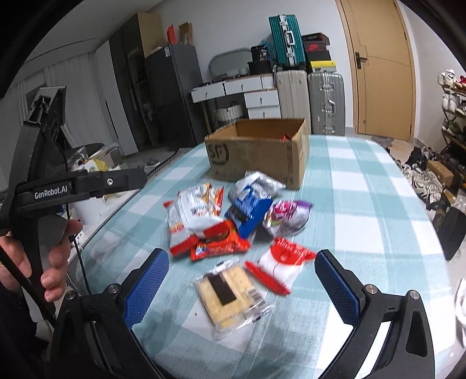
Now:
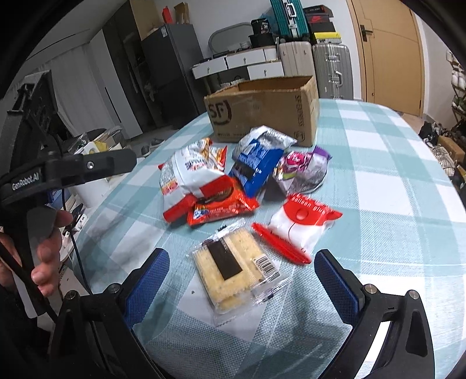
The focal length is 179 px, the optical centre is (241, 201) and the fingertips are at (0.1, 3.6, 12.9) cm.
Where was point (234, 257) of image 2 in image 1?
[230, 288]
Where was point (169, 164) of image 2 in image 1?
[176, 207]
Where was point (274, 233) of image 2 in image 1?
[262, 271]
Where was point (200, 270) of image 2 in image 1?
[203, 297]
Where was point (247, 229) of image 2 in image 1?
[240, 265]
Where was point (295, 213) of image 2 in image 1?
[279, 255]
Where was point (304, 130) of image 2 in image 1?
[293, 176]
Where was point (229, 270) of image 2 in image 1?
[226, 297]
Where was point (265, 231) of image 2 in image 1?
[255, 269]
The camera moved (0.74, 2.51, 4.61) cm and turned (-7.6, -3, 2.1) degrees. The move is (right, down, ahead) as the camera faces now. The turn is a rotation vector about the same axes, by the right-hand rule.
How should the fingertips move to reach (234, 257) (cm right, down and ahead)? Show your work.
Same point in image 1: (230, 288)
Lens distortion: small
Corrected for the turn = (230, 288) rotated by (7.6, 3, -2.1) degrees = (242, 260)
Parallax in x = 242 - 234 = 8 px, too small to triangulate
Estimated depth: about 16.7 cm
Right of the camera: about -0.7 cm
Down from the camera: about 5.4 cm
From the fingertips = (right, down, depth) - fingertips = (-0.7, 5.4, 16.7) - (0.1, 3.6, 12.9) = (-0.8, 1.8, 3.8) cm
If I closed now, would that point be between the fingertips? no
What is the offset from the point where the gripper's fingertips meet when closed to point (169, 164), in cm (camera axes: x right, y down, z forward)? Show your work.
Same point in image 1: (176, 207)
Lens distortion: too large to triangulate
Estimated depth: about 20.9 cm
Right of the camera: about -9.0 cm
Down from the camera: about -4.6 cm
From the fingertips = (right, down, depth) - fingertips = (-9.0, -4.6, 20.9) - (0.1, 3.6, 12.9) = (-9.1, -8.2, 8.0) cm
If I closed now, would that point be between the fingertips? no
